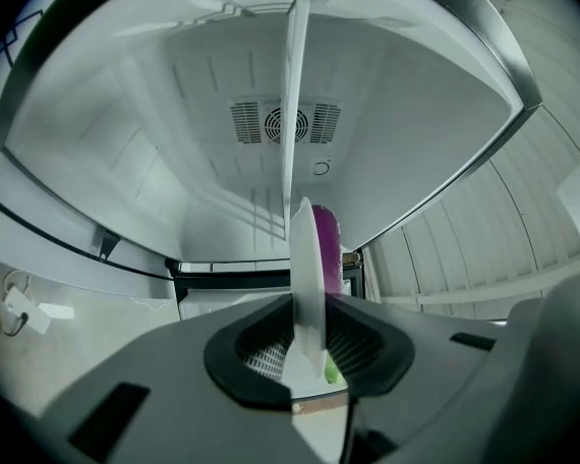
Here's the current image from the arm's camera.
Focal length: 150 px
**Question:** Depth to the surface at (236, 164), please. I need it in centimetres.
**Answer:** approx. 33.9 centimetres

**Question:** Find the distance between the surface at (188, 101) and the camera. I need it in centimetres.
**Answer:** approx. 19.2 centimetres

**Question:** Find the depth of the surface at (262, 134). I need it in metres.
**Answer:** approx. 0.273 metres

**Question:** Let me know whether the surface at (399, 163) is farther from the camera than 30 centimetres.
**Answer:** nope

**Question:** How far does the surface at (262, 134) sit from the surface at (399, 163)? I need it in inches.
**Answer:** approx. 9.9 inches

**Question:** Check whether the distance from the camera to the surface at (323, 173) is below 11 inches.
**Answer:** nope

